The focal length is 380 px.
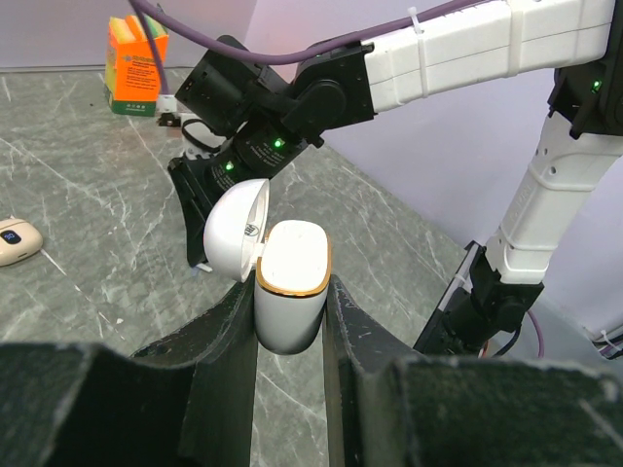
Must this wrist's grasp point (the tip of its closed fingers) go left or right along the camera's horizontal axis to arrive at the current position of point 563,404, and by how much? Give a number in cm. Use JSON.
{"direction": "right", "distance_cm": 2.7}

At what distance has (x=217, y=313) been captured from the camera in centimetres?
9.9

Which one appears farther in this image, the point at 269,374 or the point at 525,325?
the point at 525,325

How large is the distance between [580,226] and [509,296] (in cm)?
33.4

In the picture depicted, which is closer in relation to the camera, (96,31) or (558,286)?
(96,31)

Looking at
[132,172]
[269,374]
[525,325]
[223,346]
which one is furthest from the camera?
[525,325]

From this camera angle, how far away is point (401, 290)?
0.593 meters

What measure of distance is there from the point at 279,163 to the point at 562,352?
0.608 m

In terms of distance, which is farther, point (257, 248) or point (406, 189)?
point (406, 189)

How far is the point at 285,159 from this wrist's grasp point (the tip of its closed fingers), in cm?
23.3

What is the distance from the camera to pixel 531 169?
393 mm

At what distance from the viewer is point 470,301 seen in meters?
0.525

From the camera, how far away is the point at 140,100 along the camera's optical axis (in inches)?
24.30

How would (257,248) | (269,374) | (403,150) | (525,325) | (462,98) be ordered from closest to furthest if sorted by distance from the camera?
(257,248), (269,374), (525,325), (462,98), (403,150)

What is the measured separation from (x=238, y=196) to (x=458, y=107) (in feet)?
2.332

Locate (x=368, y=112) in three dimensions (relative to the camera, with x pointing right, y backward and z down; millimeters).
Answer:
(49, -318, -103)

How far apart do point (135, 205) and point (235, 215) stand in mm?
433

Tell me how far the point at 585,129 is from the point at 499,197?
43.8 centimetres

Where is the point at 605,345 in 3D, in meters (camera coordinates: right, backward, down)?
(0.546, -0.695, 0.203)

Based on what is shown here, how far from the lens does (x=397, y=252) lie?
2.179 ft

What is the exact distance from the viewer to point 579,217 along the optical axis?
2.210 feet

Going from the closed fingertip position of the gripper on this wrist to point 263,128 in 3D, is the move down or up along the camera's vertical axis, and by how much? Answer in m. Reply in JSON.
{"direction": "up", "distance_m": 0.115}

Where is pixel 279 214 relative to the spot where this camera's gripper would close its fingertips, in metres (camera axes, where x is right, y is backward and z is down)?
(-0.042, -0.454, -0.051)

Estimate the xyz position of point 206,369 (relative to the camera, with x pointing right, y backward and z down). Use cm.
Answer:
(-1.7, -6.4, 2.2)

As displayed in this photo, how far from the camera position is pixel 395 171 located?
0.836m

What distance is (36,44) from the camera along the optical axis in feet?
2.004

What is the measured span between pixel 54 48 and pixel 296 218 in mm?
501
